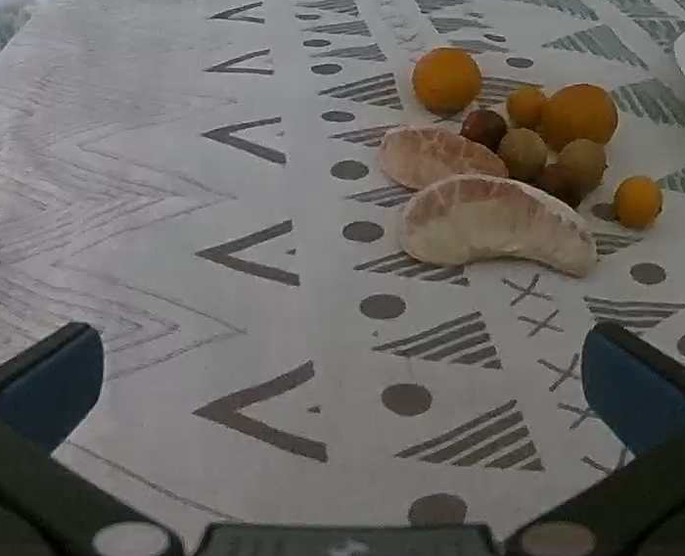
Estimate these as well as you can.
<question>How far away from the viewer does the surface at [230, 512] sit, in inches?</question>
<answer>About 8.4 inches</answer>
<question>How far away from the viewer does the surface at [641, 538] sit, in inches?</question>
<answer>About 2.6 inches</answer>
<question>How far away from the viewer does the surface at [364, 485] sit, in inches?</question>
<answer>About 8.9 inches</answer>
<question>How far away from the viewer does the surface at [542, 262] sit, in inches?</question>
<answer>About 12.2 inches</answer>
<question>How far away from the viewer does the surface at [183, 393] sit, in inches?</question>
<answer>About 9.6 inches</answer>
